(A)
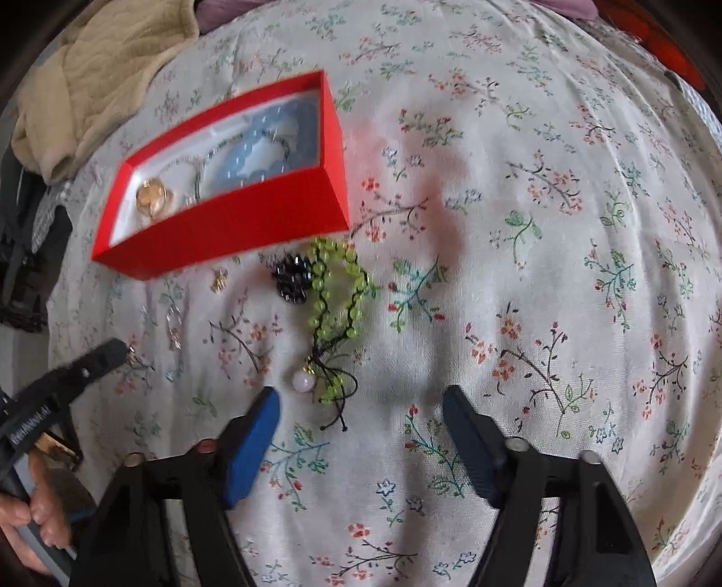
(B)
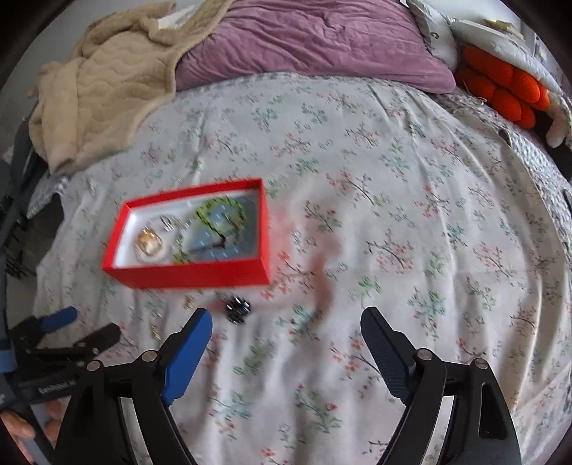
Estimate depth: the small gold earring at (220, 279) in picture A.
16.0 cm
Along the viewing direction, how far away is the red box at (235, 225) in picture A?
13.2 cm
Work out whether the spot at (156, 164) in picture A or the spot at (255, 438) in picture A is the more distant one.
the spot at (156, 164) in picture A
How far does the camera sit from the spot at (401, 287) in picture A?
13.9 cm
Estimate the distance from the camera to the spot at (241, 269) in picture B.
18.5 cm
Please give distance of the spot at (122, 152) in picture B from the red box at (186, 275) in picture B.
38.3 cm
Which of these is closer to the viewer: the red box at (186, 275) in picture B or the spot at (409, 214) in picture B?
the red box at (186, 275) in picture B
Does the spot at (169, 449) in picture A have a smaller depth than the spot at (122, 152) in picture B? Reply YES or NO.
YES
